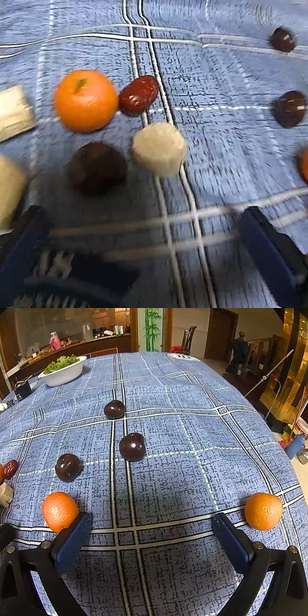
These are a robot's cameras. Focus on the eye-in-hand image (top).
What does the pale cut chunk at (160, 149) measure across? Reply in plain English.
The estimated width of the pale cut chunk at (160, 149) is 2.9 centimetres.
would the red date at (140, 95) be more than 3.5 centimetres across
No.
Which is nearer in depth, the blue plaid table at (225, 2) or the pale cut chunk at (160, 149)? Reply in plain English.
Between the blue plaid table at (225, 2) and the pale cut chunk at (160, 149), the one closer to the camera is the pale cut chunk.
